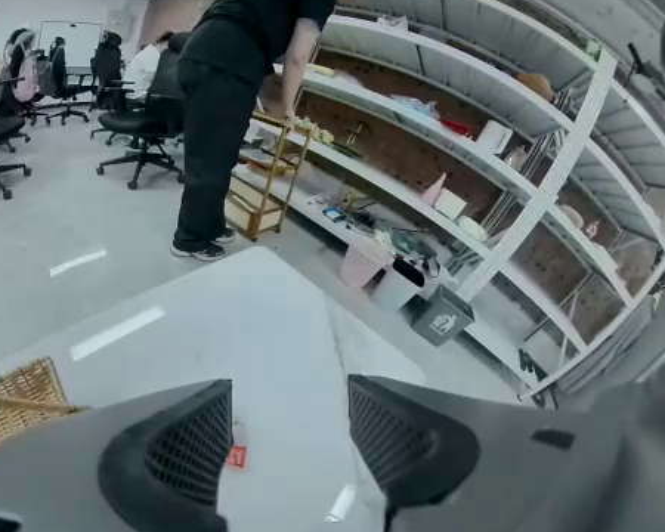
Q: How much is the distance from the point at x=95, y=152 to the point at x=491, y=209, in cm? Use a full sentence.
A: The actual distance between the point at x=95, y=152 and the point at x=491, y=209 is close to 340 cm.
Q: How far away does the point at x=349, y=98 sit from the point where this was shot, in cm? Use a full sentence.
A: The depth at the point at x=349, y=98 is 147 cm.
Q: The point at x=479, y=268 and the point at x=491, y=209: which one is nearer to the camera? Use a full sentence.
A: Depth-wise, of the point at x=479, y=268 and the point at x=491, y=209, the nearer is the point at x=479, y=268.
Q: What distance separates the point at x=367, y=96 from the camera, in cm? Use a full sentence.
A: In this image, the depth of the point at x=367, y=96 is roughly 112 cm.
Q: The point at x=257, y=210 — depth, in cm? Use a full sentence.
A: In this image, the depth of the point at x=257, y=210 is roughly 125 cm.
